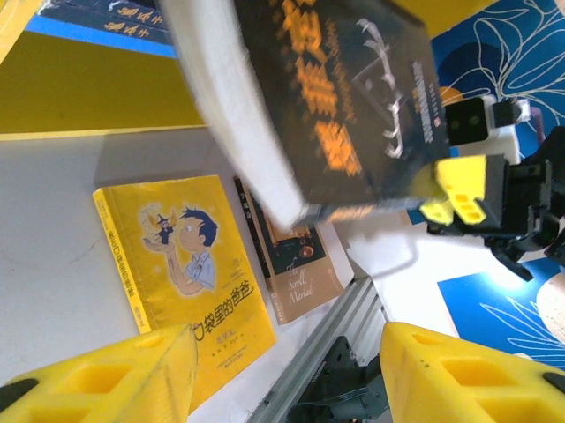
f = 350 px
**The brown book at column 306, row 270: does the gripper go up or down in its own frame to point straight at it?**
down

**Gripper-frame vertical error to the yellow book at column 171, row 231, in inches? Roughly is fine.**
down: 4 inches

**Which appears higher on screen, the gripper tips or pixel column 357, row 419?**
the gripper tips

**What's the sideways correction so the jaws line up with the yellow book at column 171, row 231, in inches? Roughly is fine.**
left: 4 inches

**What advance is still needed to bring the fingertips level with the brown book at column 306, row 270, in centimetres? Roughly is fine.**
approx. 36 centimetres

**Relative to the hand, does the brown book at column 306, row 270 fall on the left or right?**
right

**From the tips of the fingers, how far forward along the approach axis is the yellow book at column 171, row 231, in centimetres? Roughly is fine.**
approx. 23 centimetres

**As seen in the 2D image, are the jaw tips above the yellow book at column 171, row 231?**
no

